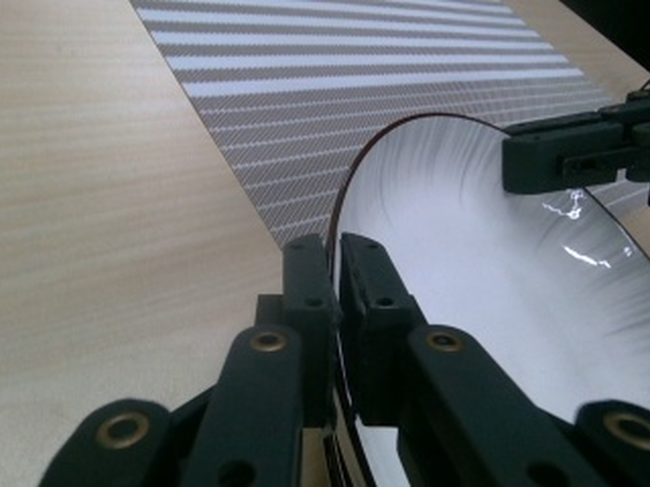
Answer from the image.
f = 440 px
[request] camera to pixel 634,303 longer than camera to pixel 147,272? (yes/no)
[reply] yes
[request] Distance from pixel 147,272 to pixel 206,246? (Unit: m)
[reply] 0.026 metres
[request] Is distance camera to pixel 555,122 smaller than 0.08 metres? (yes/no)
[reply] no
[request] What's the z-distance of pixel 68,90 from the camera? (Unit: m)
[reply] 0.193 metres
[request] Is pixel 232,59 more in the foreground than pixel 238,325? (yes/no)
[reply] no
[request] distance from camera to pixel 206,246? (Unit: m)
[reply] 0.175 metres
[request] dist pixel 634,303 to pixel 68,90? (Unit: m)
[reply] 0.272 metres
